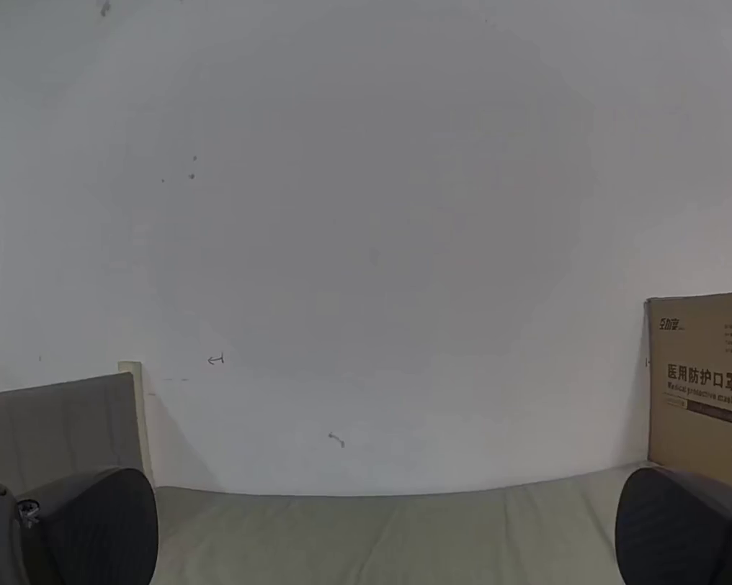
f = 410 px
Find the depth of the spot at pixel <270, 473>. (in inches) 42.1
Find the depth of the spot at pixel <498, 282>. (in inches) 41.7
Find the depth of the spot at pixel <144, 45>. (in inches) 47.6
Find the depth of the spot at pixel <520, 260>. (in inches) 41.7
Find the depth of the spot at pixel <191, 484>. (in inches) 42.6
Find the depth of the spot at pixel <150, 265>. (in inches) 44.8
